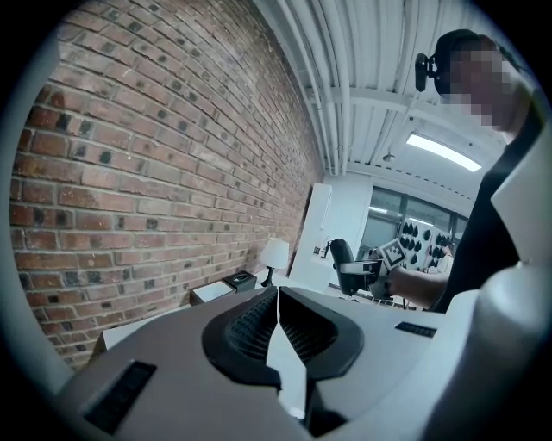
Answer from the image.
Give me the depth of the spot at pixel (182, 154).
~37.9 cm.

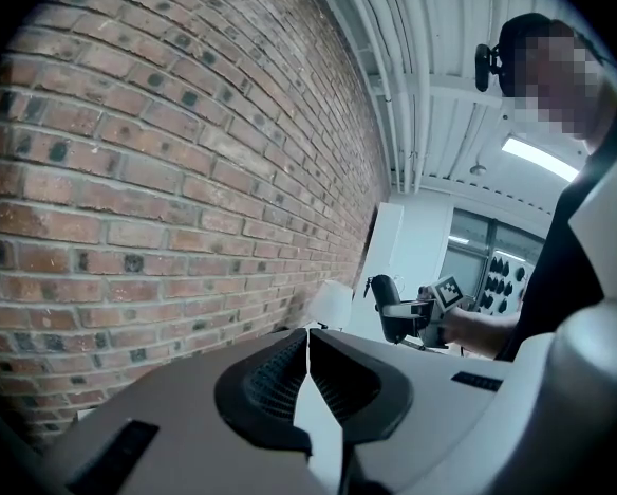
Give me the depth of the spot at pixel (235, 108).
~29.9 cm.

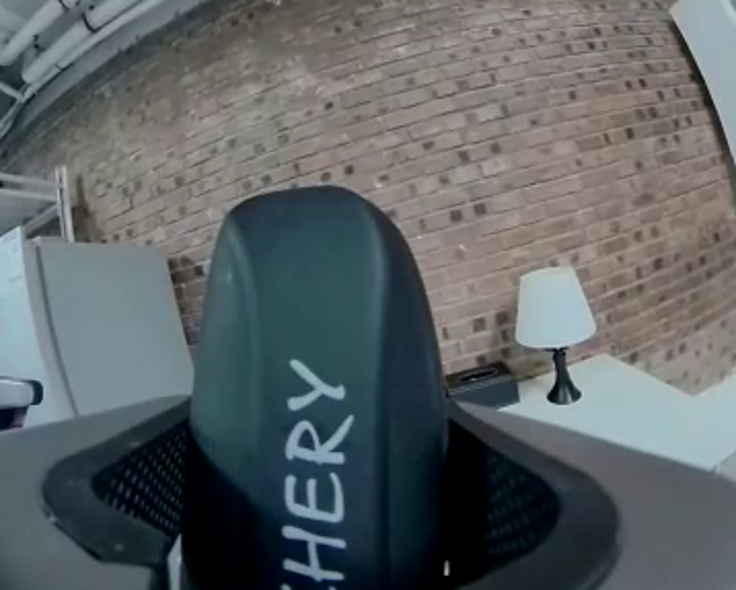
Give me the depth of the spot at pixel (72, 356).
~55.1 cm.

